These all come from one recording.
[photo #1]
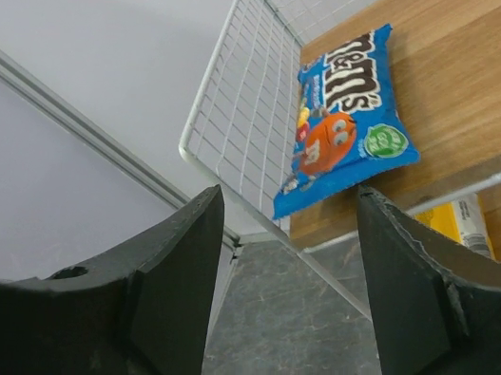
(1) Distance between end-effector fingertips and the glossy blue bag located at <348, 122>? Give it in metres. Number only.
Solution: 0.043
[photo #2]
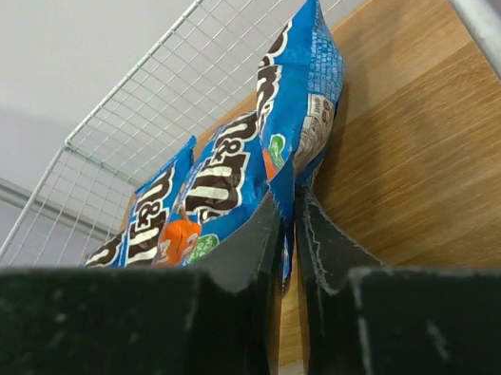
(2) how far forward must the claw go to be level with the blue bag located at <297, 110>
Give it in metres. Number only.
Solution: 0.018
